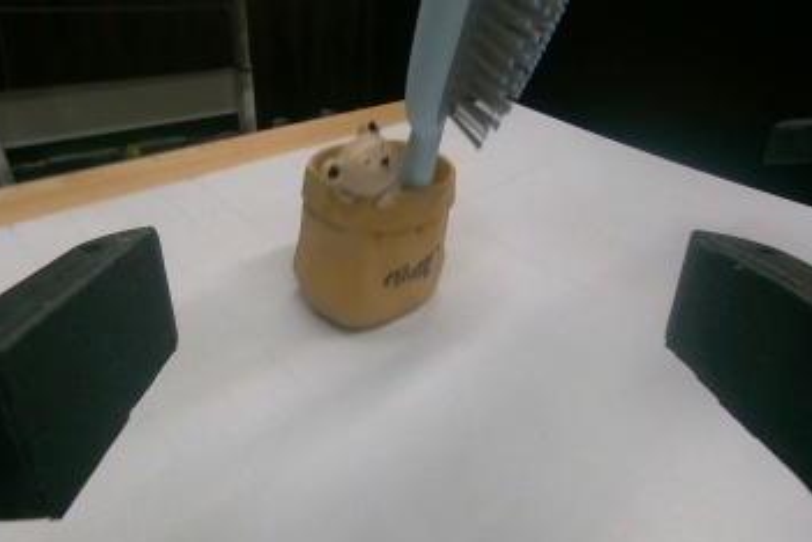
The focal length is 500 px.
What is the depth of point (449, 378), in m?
0.25
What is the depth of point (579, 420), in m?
0.23
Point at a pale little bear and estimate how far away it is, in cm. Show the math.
Location: (359, 170)
Edges: (345, 143), (387, 204)
Span in pixels = √((387 − 345)² + (204 − 143)²) = 74 px
Actual span ≈ 3.2 cm
Distance from the camera = focal length × actual span ÷ span in pixels = 500 × 3.2 ÷ 74 = 21.6 cm
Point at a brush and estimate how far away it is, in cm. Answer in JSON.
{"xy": [482, 38], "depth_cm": 19.1}
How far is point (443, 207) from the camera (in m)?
0.25
